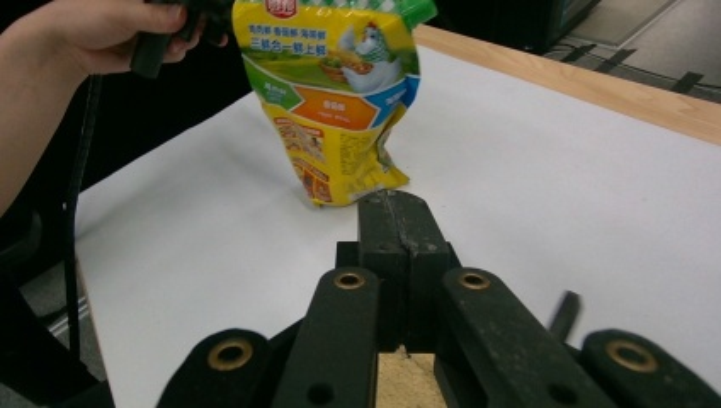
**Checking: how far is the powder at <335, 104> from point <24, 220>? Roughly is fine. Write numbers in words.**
Thirty-two centimetres

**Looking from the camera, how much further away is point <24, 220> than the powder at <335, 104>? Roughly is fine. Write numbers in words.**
Seven centimetres

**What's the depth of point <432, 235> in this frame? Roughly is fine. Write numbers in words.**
Nine centimetres

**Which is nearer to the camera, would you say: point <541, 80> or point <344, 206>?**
Point <344, 206>

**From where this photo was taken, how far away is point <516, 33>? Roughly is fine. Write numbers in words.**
One hundred sixty centimetres

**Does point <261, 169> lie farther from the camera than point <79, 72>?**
Yep

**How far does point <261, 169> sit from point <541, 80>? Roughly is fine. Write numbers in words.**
Thirty-five centimetres

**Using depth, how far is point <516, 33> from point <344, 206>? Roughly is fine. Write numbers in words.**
One hundred sixty-one centimetres

